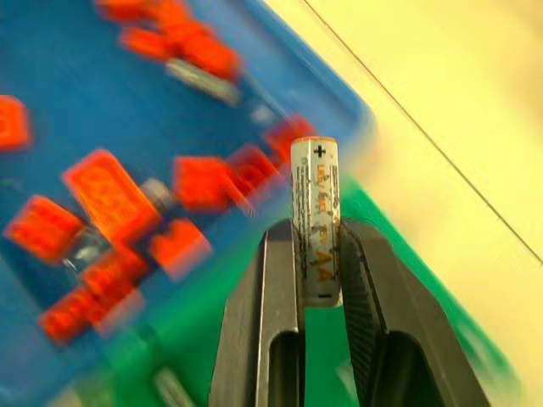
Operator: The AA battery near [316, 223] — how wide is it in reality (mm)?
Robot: 13 mm.
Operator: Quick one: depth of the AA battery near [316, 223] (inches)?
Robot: 3.6 in.
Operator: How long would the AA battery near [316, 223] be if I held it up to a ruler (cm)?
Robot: 4.8 cm.
